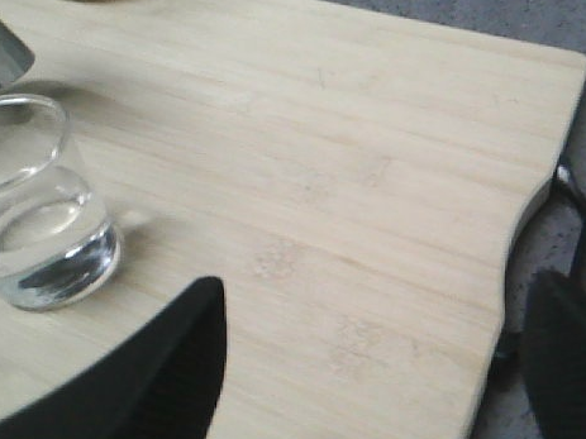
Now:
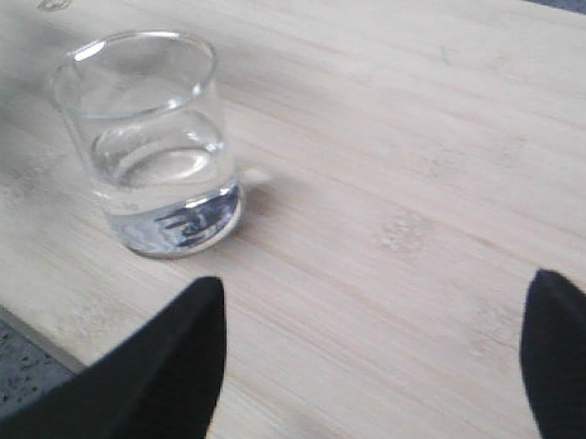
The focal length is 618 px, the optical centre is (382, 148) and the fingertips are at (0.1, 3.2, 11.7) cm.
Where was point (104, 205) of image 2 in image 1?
out of view
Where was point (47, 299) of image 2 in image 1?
out of view
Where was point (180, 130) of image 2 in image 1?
[48, 186]
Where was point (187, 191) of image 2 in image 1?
[60, 246]
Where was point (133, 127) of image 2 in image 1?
out of view
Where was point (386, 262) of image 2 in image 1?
[258, 291]
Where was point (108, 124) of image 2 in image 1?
out of view
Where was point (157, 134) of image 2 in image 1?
[25, 193]
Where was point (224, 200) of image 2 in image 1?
[99, 247]
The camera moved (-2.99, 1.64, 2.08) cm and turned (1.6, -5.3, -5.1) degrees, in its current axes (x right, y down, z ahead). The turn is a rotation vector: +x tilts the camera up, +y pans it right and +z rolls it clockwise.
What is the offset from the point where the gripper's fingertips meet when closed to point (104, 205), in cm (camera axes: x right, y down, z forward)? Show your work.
Same point in image 1: out of view, so can't triangulate
Depth by eye ~ 19.5 cm
Right of the camera = (x - centre x) * depth / focal length = (104 - 382) * 19.5 / 618 = -8.8 cm
Down from the camera = (y - centre y) * depth / focal length = (205 - 148) * 19.5 / 618 = 1.8 cm
From the fingertips = (right, down, depth) - fingertips = (-8.8, 1.8, 19.5) - (0.1, 3.2, 11.7) = (-8.9, -1.4, 7.8) cm
Is that point where the fingertips would close? no
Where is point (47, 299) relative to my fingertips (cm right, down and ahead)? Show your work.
Same point in image 1: out of view, so can't triangulate
Depth by eye ~ 19.2 cm
Right of the camera = (x - centre x) * depth / focal length = (47 - 382) * 19.2 / 618 = -10.4 cm
Down from the camera = (y - centre y) * depth / focal length = (299 - 148) * 19.2 / 618 = 4.7 cm
From the fingertips = (right, down, depth) - fingertips = (-10.4, 4.7, 19.2) - (0.1, 3.2, 11.7) = (-10.5, 1.5, 7.5) cm
Is that point where the fingertips would close? no
